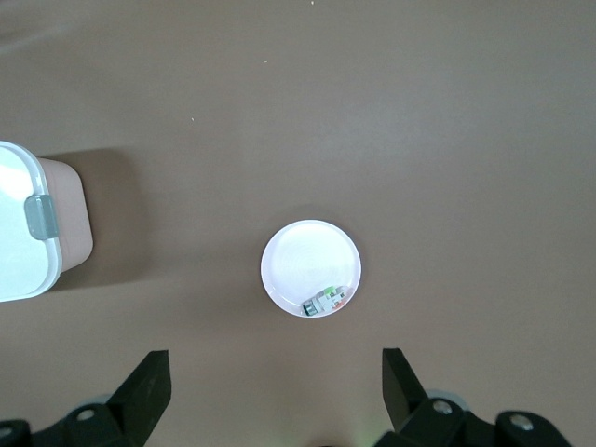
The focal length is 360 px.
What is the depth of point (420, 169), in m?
0.653
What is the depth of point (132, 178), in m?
0.671
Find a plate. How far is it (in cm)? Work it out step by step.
Pixel: (311, 260)
Edge pixels: (276, 233), (346, 303)
Apparent span = √((346 − 276)² + (303 − 233)²) = 99 px
True span ≈ 18.1 cm
Distance from the camera = focal length × true span ÷ apparent span = 360 × 18.1 ÷ 99 = 65.8 cm
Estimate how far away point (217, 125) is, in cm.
65.5
